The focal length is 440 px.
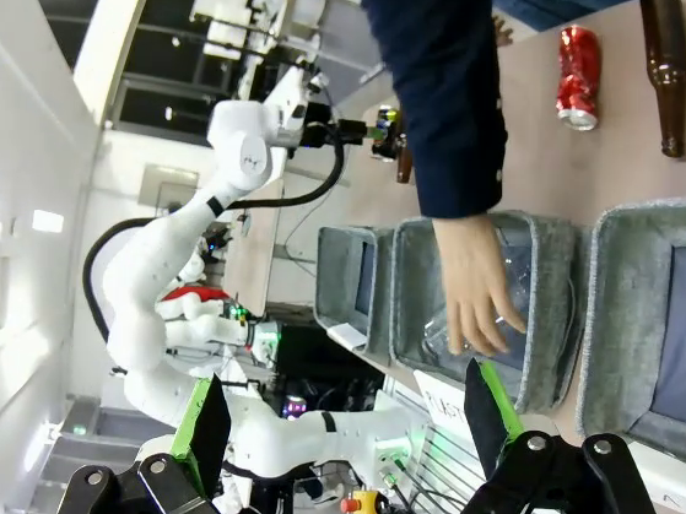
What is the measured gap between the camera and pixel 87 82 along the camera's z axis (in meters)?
4.45

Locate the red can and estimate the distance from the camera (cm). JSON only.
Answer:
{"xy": [577, 74], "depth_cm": 45.7}

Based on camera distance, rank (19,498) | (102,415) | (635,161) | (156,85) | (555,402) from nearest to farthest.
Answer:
(635,161) < (555,402) < (19,498) < (102,415) < (156,85)

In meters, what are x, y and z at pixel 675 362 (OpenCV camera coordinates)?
(0.319, 0.096, 0.337)

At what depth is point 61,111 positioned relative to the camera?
360.0 cm

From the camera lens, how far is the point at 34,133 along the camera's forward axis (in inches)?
119.19

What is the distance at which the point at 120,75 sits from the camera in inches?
194.67

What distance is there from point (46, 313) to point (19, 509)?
80.86 inches

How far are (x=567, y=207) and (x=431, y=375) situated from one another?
0.927 ft

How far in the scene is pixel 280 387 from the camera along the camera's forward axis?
221.9 cm

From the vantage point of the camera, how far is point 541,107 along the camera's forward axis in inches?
22.29

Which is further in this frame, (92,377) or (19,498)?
(92,377)

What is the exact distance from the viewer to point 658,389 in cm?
34.8

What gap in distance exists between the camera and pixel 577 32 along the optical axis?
1.484ft

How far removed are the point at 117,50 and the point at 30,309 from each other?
3188 millimetres

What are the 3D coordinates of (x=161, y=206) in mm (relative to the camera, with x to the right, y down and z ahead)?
(-2323, -662, 5421)

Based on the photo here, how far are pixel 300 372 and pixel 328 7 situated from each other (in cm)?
368.5

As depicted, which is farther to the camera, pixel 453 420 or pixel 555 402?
pixel 453 420
